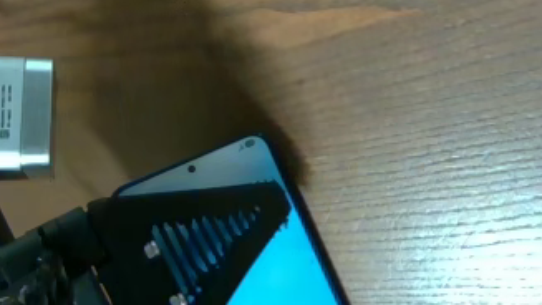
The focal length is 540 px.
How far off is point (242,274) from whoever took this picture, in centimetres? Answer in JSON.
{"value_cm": 21.7}
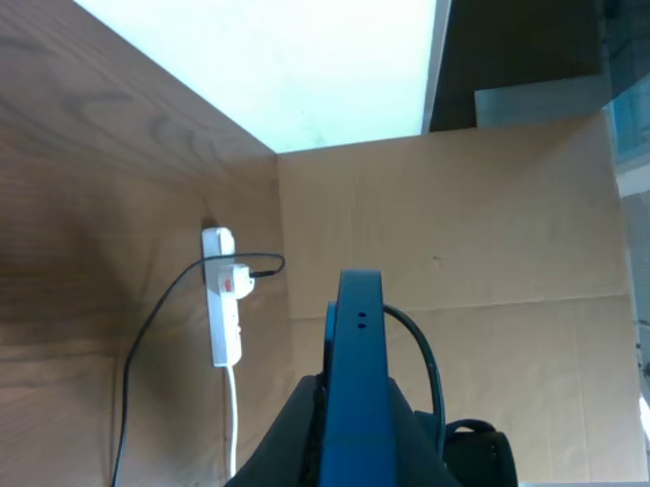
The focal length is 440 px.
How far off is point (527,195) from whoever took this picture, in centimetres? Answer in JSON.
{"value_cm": 95.2}
